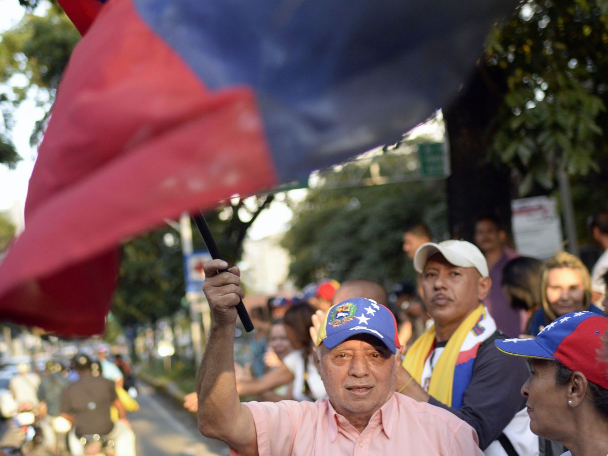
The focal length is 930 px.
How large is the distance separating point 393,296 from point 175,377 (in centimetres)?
2737

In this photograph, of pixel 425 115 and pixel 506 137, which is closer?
pixel 425 115

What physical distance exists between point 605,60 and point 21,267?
24.4ft

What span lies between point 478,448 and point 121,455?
9724 mm

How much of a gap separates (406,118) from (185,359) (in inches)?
1695

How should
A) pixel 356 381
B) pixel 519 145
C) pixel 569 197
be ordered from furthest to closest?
pixel 569 197, pixel 519 145, pixel 356 381

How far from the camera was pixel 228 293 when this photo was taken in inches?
114

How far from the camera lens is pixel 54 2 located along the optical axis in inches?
368

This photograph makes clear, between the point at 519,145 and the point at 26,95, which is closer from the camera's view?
the point at 519,145

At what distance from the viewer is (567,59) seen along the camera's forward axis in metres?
7.63

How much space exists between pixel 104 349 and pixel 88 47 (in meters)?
22.9

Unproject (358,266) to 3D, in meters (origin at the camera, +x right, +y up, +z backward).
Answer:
(2.23, -1.55, -37.53)

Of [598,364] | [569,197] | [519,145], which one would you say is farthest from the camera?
[569,197]

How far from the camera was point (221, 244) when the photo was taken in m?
20.7

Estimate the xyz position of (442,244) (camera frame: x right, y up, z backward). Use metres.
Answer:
(0.70, -0.09, -4.69)

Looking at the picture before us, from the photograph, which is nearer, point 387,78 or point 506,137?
point 387,78

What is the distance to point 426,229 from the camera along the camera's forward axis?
311 inches

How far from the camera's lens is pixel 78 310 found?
1.56m

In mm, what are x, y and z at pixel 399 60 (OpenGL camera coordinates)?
(151, 265, -1459)

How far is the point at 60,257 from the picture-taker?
4.14 ft

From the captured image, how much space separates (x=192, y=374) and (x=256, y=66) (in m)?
33.2

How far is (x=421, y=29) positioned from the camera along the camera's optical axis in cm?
144

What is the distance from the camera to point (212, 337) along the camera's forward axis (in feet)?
10.0
